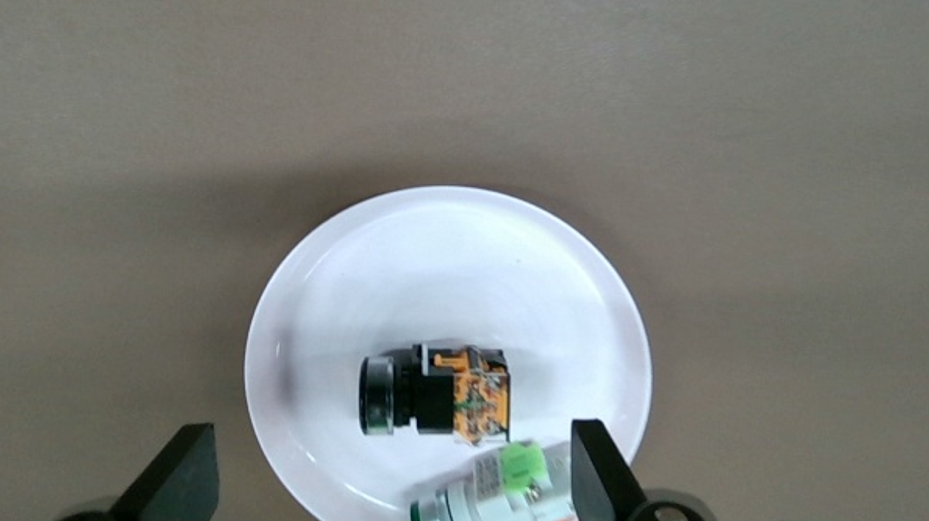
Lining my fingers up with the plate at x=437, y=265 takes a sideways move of 1.4 cm right.
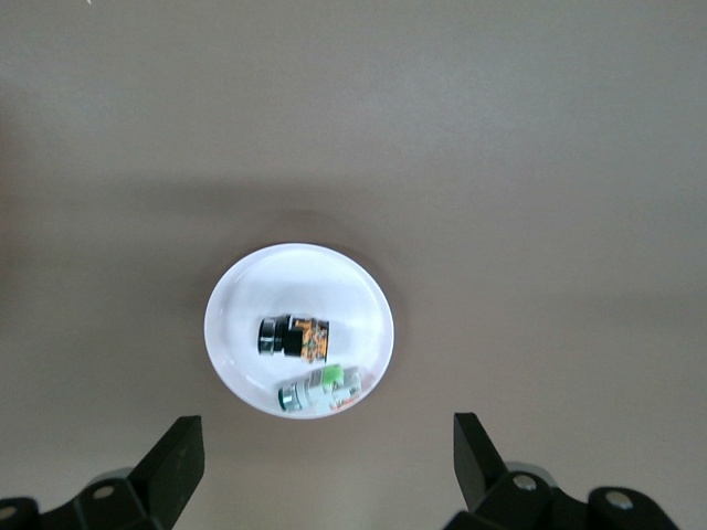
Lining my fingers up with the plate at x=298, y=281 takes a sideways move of 4.2 cm left.
